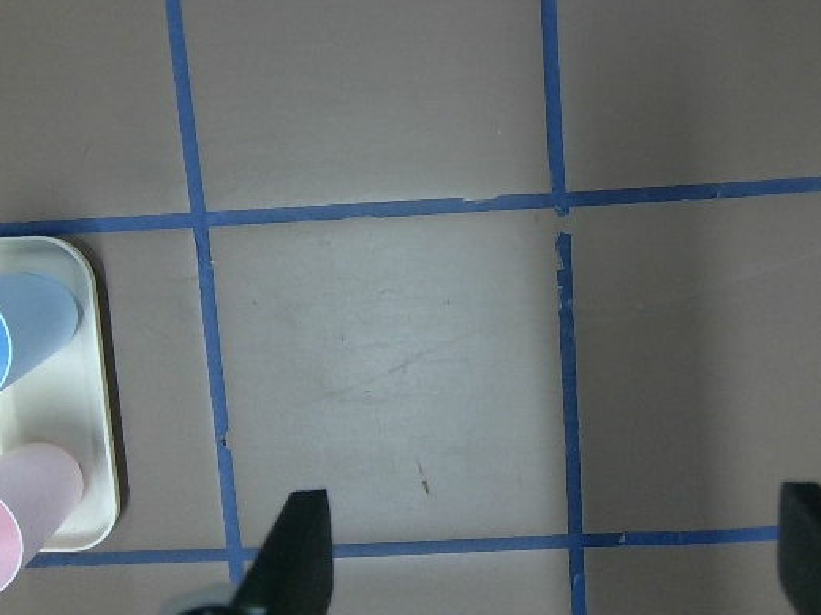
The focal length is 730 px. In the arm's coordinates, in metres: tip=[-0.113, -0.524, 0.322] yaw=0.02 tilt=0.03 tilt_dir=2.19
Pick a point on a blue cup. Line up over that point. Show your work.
Blue cup: pixel (22, 332)
Going straight down, the gripper lands at: (523, 279)
Gap right in the picture: about -0.295 m
Gap up in the picture: about -0.016 m
Picture right, in the arm's axes = (cos(yaw), sin(yaw)) = (cos(0.02), sin(0.02)) = (1.000, 0.020)
Picture up, in the arm's axes = (-sin(yaw), cos(yaw)) = (-0.020, 1.000)
Move = gap right * picture right + gap up * picture up = -0.295 * (1.000, 0.020) + (-0.016) * (-0.020, 1.000) = (-0.295, -0.022) m
New position = tip + move = (-0.113, -0.524) + (-0.295, -0.022) = (-0.408, -0.546) m
Distance to move = sqrt((-0.295)^2 + (-0.022)^2) = 0.296 m
Already lined up (within 0.02 m)? 0.296 >= 0.02, so no
